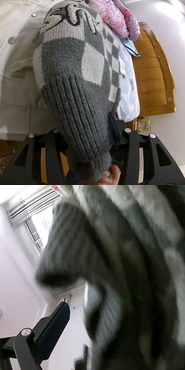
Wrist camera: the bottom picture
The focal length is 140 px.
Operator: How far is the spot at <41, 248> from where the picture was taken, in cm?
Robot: Roughly 350 centimeters from the viewpoint.
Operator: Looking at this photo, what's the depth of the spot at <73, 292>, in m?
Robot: Maybe 3.90 meters.
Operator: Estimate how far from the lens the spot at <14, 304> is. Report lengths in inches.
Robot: The spot at <14, 304> sits about 99 inches away.
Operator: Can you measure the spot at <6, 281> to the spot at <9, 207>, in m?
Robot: Somewhere around 1.81 meters.
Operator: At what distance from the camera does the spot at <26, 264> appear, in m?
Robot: Looks like 3.27 meters.
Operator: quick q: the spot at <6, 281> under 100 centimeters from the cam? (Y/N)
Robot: N
